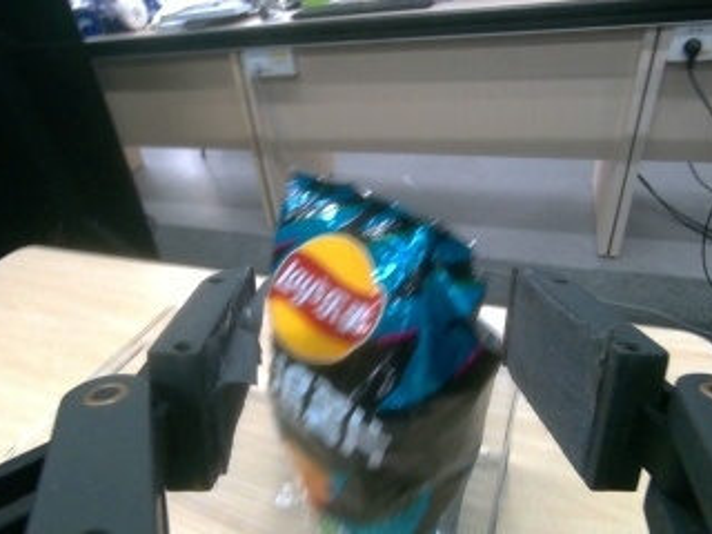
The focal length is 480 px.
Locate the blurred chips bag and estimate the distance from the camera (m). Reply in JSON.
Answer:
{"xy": [368, 323], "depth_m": 0.199}

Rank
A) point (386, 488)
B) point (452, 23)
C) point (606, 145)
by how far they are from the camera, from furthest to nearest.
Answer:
1. point (606, 145)
2. point (452, 23)
3. point (386, 488)

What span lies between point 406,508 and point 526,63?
1380 millimetres

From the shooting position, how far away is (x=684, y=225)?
1.694 metres

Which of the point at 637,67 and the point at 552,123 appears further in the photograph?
the point at 552,123

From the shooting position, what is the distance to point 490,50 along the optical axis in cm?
134.5

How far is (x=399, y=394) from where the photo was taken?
18.8 cm

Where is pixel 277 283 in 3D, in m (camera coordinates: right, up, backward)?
(-0.038, -0.008, -0.229)

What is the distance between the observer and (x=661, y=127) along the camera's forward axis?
4.289 ft

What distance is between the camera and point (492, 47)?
1341 millimetres

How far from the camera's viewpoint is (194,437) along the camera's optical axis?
7.2 centimetres

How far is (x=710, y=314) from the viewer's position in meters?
1.322

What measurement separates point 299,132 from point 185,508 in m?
1.495

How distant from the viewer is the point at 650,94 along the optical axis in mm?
1268

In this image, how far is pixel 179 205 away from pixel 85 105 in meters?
0.934

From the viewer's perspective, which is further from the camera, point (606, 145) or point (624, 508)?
point (606, 145)

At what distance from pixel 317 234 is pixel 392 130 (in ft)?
4.644

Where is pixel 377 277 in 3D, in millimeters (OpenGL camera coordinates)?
(9, -4, -202)
